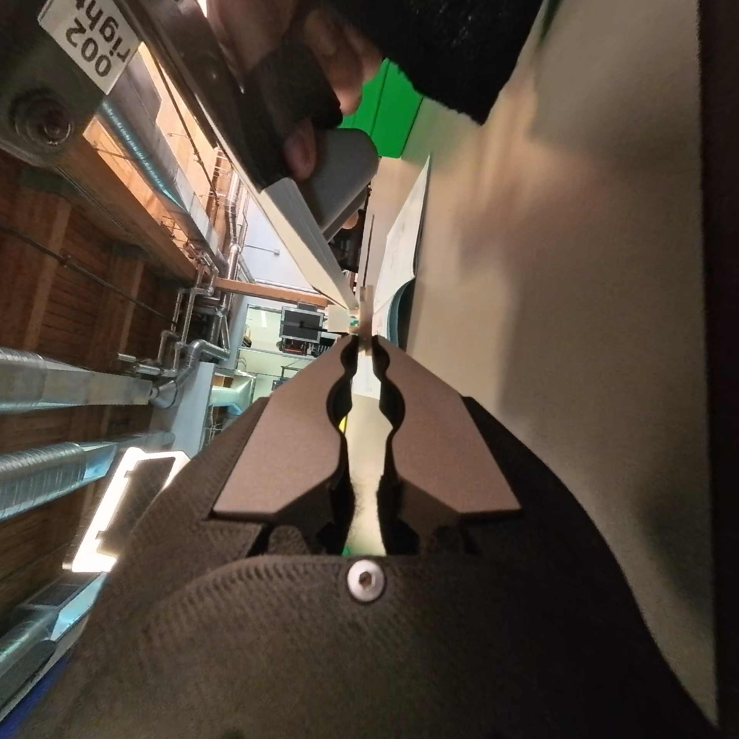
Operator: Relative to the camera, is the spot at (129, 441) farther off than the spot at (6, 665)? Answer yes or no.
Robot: Yes.
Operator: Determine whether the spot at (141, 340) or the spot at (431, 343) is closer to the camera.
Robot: The spot at (431, 343).
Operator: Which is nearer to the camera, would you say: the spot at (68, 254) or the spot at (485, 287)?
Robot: The spot at (485, 287).
